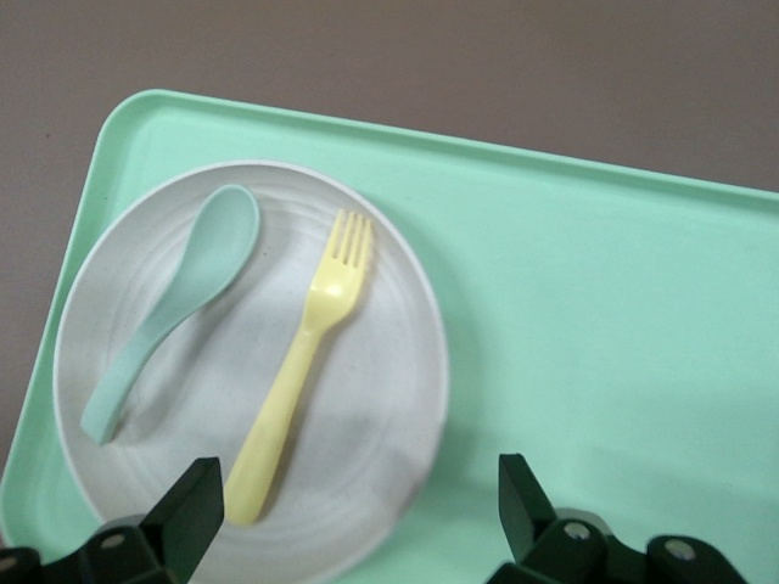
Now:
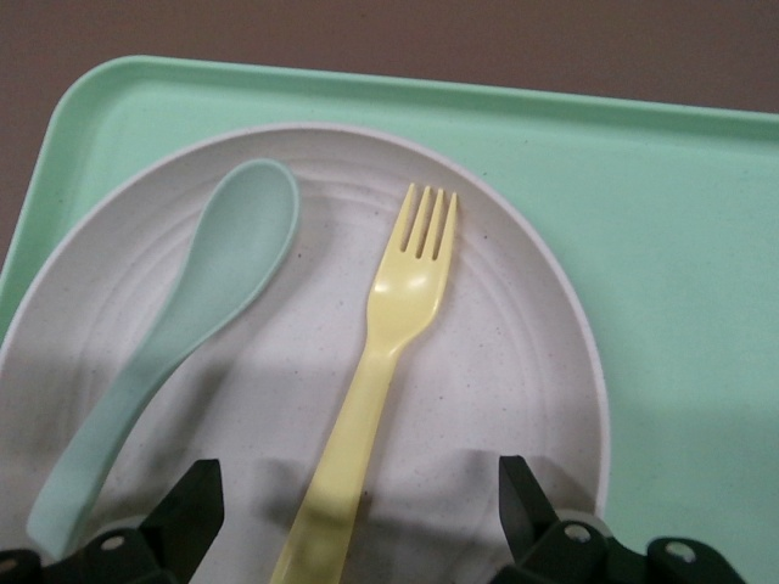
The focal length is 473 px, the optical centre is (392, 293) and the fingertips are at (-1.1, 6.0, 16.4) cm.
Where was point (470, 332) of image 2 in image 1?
[378, 322]
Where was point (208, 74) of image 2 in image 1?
[209, 106]
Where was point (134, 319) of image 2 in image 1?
[151, 290]
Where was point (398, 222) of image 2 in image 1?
[331, 236]
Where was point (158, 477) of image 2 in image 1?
[164, 401]
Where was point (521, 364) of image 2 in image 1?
[409, 349]
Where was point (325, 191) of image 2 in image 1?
[284, 207]
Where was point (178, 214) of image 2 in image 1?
[181, 218]
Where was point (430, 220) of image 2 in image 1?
[353, 238]
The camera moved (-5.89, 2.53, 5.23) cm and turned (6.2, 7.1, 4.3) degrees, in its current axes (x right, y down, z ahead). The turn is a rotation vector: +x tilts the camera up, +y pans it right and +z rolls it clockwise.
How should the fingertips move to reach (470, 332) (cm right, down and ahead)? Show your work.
Match in image 1: (378, 322)
Lens distortion: small
Corrected for the turn = (378, 322) rotated by (-6.2, -7.1, -4.3) degrees = (322, 378)
Parallax in x = 322 − 470 = -148 px
Pixels from centre = 322 − 392 = -70 px
Depth = (focal length × move right − pixels from centre × move ahead) / parallax = (473 × (-5.89) − (-70) × 5.23) / (-148) = (-2785.97 − (-366.1)) / (-148) = -2419.87 / (-148) = 16.4 cm
Right of the camera = (x − centre x) × depth / focal length = (470 − 392) × 16.4 / 473 = 2.7 cm
Down from the camera = (y − centre y) × depth / focal length = (332 − 293) × 16.4 / 473 = 1.4 cm
From the fingertips = (right, down, depth) − fingertips = (2.7, 1.4, 16.4) − (-1.1, 6.0, 16.4) = (3.8, -4.6, 0.0) cm
Between the fingers? no
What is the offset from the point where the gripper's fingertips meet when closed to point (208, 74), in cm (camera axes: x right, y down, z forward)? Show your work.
Match in image 1: (209, 106)
Lens distortion: small
Corrected for the turn = (209, 106) rotated by (-6.2, -7.1, -4.3) degrees = (134, 170)
Parallax in y = 170 − 74 = 96 px
Pixels from centre = 170 − 293 = -123 px
Depth = (focal length × move down − pixels from centre × move ahead) / parallax = (473 × 2.53 − (-123) × 5.23) / 96 = (1196.69 − (-643.29)) / 96 = 1839.98 / 96 = 19.2 cm
Right of the camera ≈ -7.6 cm
Down from the camera ≈ -9.0 cm
From the fingertips = (right, down, depth) − fingertips = (-7.6, -9.0, 19.2) − (-1.1, 6.0, 16.4) = (-6.5, -15.0, 2.8) cm
Between the fingers? no
